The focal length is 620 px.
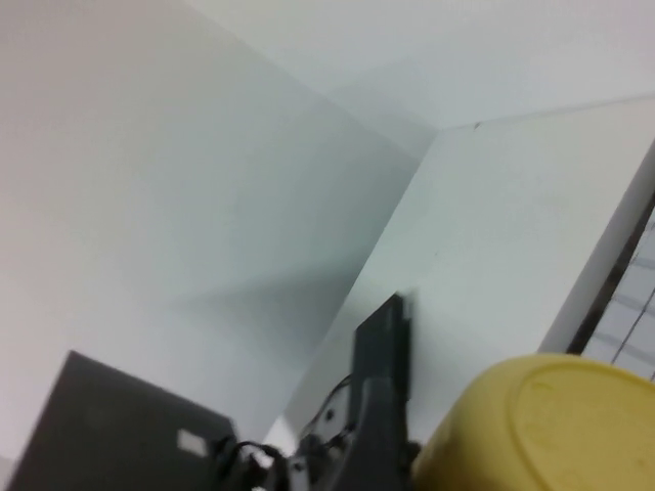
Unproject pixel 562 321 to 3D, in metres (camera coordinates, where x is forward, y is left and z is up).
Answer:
(0.646, -0.252, -0.071)

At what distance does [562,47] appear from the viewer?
2.253 feet

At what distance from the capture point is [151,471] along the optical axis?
30.74 inches

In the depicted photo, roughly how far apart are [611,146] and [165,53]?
806mm

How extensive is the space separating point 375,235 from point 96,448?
777 mm

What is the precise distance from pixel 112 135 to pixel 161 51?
18.0 centimetres

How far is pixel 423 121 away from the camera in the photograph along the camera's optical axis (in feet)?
3.76

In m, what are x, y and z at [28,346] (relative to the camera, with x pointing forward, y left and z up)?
(1.206, 0.563, -0.181)

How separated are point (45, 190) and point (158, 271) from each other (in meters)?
0.26

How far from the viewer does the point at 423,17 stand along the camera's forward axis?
776mm

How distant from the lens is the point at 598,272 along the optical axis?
0.65 m

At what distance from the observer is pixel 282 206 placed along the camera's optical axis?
1300 mm

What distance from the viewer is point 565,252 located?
67.8 centimetres

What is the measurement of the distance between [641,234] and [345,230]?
0.77m

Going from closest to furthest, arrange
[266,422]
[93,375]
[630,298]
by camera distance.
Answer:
[630,298] → [93,375] → [266,422]

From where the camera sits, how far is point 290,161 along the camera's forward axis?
1283 millimetres

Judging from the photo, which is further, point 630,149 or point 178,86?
point 178,86

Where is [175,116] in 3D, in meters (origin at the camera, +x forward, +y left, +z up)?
(1.188, 0.275, 0.263)

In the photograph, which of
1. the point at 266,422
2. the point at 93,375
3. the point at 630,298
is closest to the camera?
the point at 630,298

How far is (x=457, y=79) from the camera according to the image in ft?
2.95

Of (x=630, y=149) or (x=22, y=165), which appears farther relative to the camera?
(x=22, y=165)

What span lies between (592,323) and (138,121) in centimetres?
87.4
